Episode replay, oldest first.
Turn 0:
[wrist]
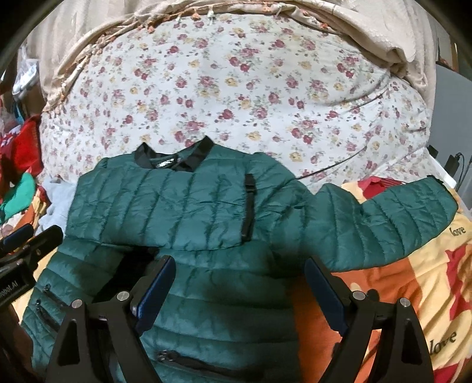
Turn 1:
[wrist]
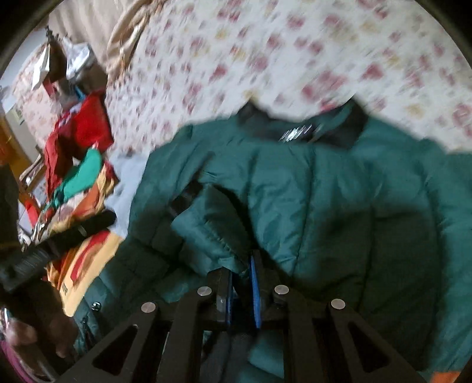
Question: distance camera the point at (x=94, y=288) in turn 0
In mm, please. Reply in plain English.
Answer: 186 mm.

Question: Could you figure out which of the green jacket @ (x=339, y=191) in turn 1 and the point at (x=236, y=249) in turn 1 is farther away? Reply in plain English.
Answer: The green jacket @ (x=339, y=191) in turn 1, by depth.

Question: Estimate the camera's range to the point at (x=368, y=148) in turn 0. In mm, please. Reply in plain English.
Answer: About 336 mm.

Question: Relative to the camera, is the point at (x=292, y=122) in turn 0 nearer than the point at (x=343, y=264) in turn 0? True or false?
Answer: false

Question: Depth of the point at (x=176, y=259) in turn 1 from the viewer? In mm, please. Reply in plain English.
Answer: Somewhere near 186 mm.

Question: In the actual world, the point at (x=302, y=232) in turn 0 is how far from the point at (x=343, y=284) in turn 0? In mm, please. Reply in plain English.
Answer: Just about 144 mm.

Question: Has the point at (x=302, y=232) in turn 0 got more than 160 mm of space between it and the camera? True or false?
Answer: true

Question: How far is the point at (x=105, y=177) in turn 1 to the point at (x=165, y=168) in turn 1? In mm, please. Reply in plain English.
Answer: ~365 mm

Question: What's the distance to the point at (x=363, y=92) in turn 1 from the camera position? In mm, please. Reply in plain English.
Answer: It's about 162 mm away.

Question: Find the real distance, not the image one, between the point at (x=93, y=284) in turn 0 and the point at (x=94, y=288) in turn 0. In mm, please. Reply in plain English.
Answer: Estimated: 6 mm.

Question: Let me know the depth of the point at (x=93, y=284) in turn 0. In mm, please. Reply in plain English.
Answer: About 190 mm.

